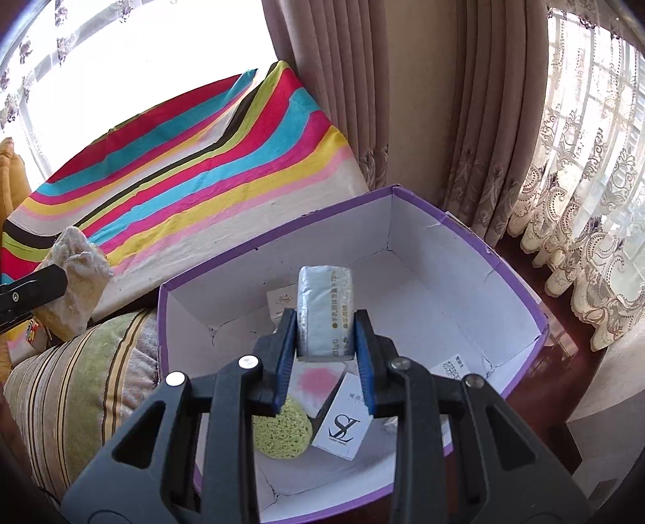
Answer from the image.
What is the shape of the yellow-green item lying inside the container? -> Round
For this image, determine the depth of the purple box at (464, 226). Give it in mm. Answer in JSON. -> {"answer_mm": 226}
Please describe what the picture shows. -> A dark gripper holds a small wrapped packet above a white, purple-edged container of assorted small items, with a colourful striped cloth, a striped cushion and curtained windows around it.
What's the camera depth reading for the silver-grey packet at (325, 314)? Give it in mm. Answer in JSON. -> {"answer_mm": 106}
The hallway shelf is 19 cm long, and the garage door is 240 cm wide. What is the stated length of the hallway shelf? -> The hallway shelf is 19 cm long.
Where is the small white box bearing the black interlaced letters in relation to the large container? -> Inside the container
What distance separates the round green sponge at (283, 434) from the camera? Give it in mm. Answer in JSON. -> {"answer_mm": 184}
camera-to-point (170, 191) minus camera-to-point (325, 289)? Give it in mm. Answer in JSON. -> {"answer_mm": 253}
